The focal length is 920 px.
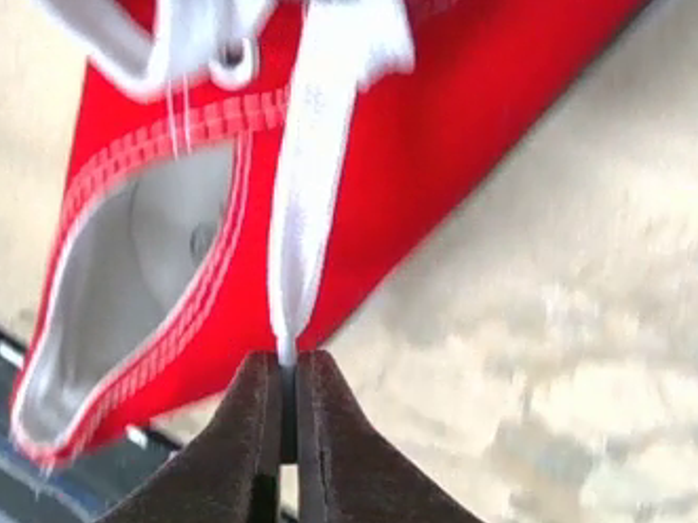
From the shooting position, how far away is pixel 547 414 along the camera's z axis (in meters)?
0.222

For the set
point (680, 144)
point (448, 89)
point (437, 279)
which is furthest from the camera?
point (437, 279)

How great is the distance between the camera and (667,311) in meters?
0.190

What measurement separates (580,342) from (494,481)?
58 millimetres

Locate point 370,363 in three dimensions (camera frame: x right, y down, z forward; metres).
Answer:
(0.005, 0.027, 0.241)

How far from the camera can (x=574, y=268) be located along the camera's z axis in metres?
0.195

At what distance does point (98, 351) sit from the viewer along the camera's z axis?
0.181m

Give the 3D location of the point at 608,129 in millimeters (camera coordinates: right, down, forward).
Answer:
(48, -25, 174)

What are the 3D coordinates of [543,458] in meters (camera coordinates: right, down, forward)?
(0.048, 0.049, 0.231)

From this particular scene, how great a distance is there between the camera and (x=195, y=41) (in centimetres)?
13.6

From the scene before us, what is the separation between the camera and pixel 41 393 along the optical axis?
0.183 metres

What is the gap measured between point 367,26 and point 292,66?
0.026m

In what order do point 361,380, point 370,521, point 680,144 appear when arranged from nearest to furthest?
1. point 370,521
2. point 680,144
3. point 361,380

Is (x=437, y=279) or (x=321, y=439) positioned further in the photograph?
(x=437, y=279)

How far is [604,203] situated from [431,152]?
0.055 metres

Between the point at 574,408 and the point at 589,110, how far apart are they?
7.7 cm

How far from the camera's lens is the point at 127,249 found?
6.94 inches

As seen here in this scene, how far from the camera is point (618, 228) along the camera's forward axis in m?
0.185

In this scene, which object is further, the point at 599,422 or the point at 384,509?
the point at 599,422

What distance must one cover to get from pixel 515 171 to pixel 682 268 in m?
0.038

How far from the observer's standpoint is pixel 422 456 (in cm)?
25.2

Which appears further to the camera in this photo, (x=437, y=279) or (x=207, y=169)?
(x=437, y=279)

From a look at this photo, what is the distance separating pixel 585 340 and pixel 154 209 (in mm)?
98
